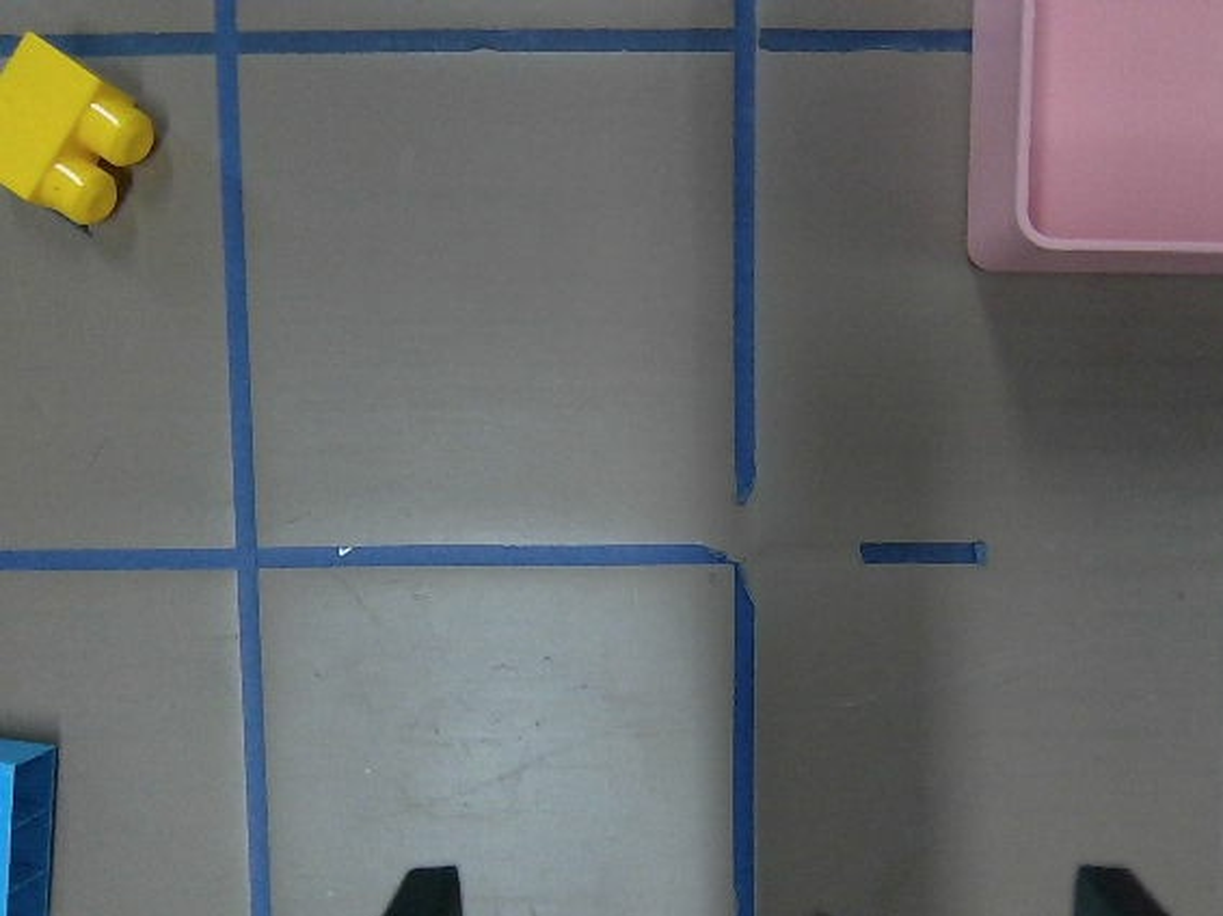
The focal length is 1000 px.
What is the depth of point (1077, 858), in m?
0.498
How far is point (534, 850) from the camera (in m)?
0.497
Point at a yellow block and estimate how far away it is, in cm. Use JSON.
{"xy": [70, 130], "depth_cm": 43.8}
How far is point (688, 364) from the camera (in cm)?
47.6
